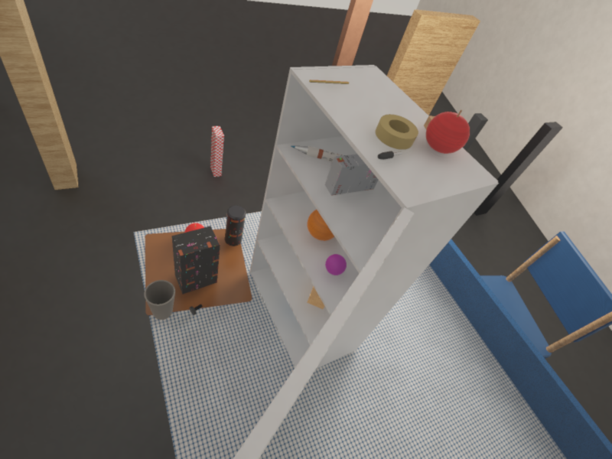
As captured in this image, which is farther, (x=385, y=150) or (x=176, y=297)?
(x=176, y=297)

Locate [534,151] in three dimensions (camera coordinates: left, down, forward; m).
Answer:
(-1.562, -0.531, 2.478)

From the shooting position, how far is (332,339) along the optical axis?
0.31m

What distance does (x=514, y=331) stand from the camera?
99.7cm

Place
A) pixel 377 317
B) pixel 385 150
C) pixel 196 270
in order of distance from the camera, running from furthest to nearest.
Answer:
pixel 196 270, pixel 377 317, pixel 385 150

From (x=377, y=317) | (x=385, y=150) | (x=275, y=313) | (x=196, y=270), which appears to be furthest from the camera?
(x=275, y=313)

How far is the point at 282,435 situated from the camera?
81.5 centimetres

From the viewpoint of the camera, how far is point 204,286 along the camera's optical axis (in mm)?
1001

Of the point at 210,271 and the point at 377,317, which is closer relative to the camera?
the point at 377,317

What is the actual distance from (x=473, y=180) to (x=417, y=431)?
2.222 ft

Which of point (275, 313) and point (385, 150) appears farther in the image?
point (275, 313)

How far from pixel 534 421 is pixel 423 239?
77.9 centimetres

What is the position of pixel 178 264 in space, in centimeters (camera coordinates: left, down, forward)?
(31.5, 8.6, 89.6)

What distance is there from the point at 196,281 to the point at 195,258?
109mm

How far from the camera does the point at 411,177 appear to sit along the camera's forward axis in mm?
484

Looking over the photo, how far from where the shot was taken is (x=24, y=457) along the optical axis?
4.537ft

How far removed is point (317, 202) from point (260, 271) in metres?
0.49

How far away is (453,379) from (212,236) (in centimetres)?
75.5

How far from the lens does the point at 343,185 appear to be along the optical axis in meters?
0.65

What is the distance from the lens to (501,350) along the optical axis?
1046mm

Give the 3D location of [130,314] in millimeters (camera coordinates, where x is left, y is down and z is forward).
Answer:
(881, 424, 1818)

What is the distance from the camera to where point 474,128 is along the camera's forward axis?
8.221 feet

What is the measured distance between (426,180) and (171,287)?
2.175 feet
